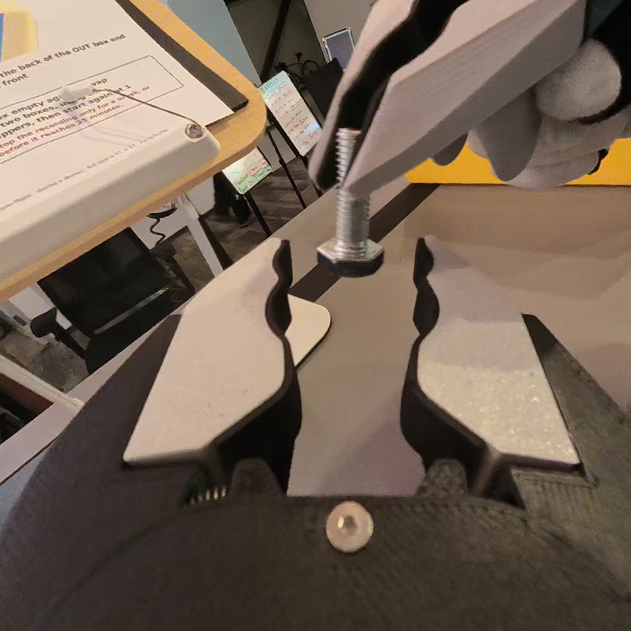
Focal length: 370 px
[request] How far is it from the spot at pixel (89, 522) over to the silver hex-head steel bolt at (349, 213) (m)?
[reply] 0.077 metres
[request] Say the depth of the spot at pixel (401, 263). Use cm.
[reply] 33.9 centimetres
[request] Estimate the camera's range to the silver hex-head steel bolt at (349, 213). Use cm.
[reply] 9.3 centimetres
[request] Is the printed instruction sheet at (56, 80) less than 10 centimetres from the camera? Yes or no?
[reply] no
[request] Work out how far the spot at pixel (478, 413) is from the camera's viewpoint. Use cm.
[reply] 6.7 centimetres
